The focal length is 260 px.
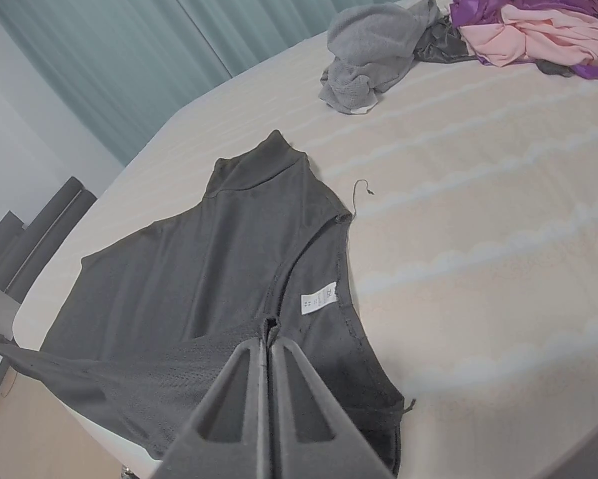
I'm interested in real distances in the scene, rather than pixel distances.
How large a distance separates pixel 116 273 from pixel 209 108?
0.768 metres

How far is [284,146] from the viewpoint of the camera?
1.211ft

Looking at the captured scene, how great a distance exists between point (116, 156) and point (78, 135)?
17.72 inches

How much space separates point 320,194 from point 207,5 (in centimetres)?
163.4

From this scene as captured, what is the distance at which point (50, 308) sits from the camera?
46.1 centimetres

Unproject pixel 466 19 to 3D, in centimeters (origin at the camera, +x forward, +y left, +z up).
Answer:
(28.0, -27.3, 32.1)

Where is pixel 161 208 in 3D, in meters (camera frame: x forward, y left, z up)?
(0.464, 0.270, 0.057)

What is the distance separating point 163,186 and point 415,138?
0.533m

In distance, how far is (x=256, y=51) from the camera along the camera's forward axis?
4.316 ft

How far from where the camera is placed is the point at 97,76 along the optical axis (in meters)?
1.431

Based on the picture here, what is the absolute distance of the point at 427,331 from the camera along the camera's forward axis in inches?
6.38

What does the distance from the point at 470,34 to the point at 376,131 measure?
237 mm

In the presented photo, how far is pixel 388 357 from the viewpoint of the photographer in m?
0.163

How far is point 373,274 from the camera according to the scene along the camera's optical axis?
0.205 metres

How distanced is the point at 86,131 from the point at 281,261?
2.776m

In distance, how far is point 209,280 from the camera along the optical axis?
0.271 metres

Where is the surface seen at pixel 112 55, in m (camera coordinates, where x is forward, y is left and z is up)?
(1.308, 1.356, 1.343)

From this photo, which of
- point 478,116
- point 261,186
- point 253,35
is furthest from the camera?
point 253,35

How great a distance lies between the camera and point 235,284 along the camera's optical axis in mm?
257

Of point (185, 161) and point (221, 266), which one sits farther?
point (185, 161)

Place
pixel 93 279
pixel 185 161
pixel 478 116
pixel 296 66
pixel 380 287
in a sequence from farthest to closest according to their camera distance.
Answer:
pixel 296 66 → pixel 185 161 → pixel 93 279 → pixel 478 116 → pixel 380 287

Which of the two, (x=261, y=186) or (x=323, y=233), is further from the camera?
(x=261, y=186)
